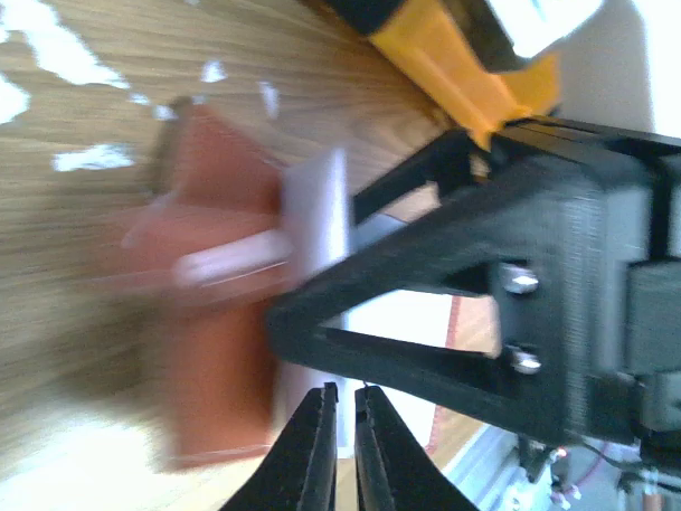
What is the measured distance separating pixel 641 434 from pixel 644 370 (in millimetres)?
21

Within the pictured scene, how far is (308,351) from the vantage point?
115 millimetres

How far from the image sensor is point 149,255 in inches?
5.13

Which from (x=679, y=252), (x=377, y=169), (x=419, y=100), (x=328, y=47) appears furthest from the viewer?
(x=419, y=100)

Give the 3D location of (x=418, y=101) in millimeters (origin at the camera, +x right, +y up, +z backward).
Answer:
(44, 86, -245)

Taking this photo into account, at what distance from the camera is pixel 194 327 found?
14.0cm

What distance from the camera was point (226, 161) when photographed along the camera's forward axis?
15.1 centimetres

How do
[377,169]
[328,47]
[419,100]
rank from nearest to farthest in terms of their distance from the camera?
[328,47], [377,169], [419,100]

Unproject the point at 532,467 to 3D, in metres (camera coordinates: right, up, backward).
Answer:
(0.159, -0.176, -0.357)

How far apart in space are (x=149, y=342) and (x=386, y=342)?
0.070 metres

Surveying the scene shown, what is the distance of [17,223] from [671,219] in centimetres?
14.3

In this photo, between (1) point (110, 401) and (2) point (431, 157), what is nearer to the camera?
(1) point (110, 401)

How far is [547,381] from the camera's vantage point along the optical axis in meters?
0.096

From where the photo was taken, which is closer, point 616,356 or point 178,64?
point 616,356

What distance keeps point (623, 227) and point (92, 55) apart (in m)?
0.136

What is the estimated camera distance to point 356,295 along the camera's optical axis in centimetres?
10.5

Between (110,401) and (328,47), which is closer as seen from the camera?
(110,401)

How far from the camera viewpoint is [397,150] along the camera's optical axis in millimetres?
229

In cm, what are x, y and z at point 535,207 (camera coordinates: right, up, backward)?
(3.7, 0.9, -8.3)

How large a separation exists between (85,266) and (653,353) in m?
0.138

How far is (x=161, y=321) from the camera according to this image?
0.133 m

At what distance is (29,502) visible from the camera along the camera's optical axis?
0.107m

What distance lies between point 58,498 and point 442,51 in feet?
0.663
